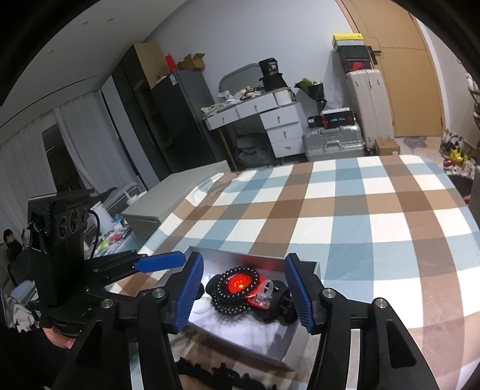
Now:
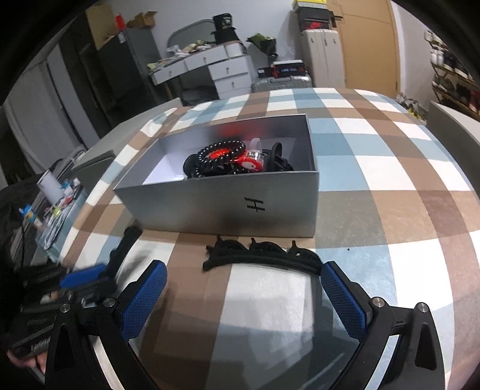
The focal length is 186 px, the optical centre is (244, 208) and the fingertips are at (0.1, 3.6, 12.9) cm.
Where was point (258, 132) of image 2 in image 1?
[271, 267]
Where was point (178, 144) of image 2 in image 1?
[209, 256]
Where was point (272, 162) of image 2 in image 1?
[277, 305]
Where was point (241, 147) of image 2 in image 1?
[255, 282]
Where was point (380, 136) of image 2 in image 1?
[412, 244]
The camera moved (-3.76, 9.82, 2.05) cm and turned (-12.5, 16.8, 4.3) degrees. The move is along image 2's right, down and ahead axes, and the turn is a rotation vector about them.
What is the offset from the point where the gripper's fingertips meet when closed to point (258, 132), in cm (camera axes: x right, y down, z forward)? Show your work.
Same point in image 1: (271, 267)
Lens distortion: too large to triangulate
Depth by eye ≈ 18.1 cm
Right of the camera ≈ 1.4 cm
Down from the camera ≈ -7.9 cm
Offset = (right, down, depth) − fingertips = (1.4, -7.9, 18.1) − (0.1, 3.6, 12.9) = (1.3, -11.5, 5.2) cm
Is that point where the fingertips would close? no
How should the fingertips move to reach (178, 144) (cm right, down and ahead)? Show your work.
Same point in image 1: (209, 256)
Lens distortion: too large to triangulate
Depth by eye ≈ 20.9 cm
Right of the camera ≈ -8.2 cm
Down from the camera ≈ -7.9 cm
Offset = (right, down, depth) − fingertips = (-8.2, -7.9, 20.9) − (0.1, 3.6, 12.9) = (-8.3, -11.5, 8.0) cm
Is that point where the fingertips would close? no
